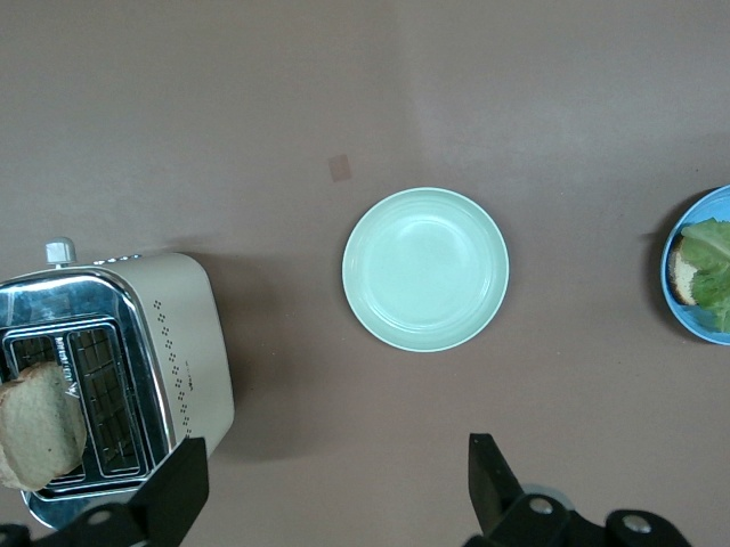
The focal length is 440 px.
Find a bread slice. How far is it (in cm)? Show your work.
Pixel: (40, 424)
Opposite edges: (43, 362), (43, 487)
Size in the image = 487 - 362 = 125 px
Real size: about 10.7 cm
Depth = focal length * real size / size in the image = 440 * 10.7 / 125 = 37.7 cm
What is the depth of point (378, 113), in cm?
52.8
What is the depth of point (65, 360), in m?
0.388
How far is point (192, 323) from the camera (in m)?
0.474
